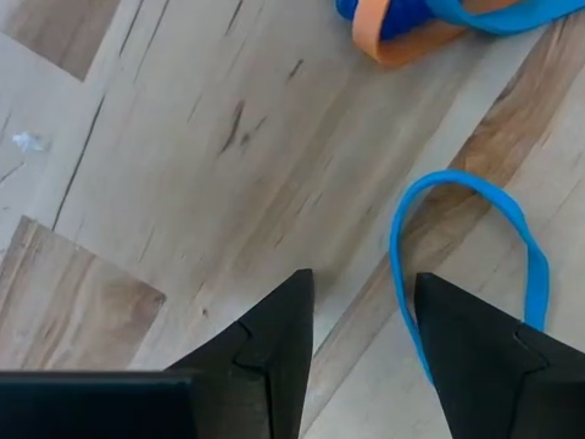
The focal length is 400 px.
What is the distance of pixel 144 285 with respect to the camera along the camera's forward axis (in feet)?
0.373

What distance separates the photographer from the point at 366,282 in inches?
4.24

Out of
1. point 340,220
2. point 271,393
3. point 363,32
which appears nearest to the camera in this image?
point 271,393

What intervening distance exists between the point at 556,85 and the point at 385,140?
43mm

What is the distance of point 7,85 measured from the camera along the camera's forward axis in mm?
103

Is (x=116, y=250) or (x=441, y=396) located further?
(x=116, y=250)

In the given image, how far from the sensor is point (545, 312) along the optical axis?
10.4cm

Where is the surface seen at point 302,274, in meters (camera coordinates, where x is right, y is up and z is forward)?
(0.003, -0.014, 0.101)

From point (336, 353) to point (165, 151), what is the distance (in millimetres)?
73

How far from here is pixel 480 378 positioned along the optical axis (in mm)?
65

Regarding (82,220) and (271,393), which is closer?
(271,393)

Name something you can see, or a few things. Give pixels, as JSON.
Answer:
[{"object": "blue band", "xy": [402, 287]}]

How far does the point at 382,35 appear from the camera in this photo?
0.278 feet

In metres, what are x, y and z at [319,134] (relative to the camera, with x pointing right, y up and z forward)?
(0.007, 0.021, 0.099)

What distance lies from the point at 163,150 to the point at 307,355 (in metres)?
0.062

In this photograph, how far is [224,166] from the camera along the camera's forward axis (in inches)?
4.05

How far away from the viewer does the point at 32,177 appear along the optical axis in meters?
0.108

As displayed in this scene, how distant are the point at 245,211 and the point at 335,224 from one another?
0.079 ft
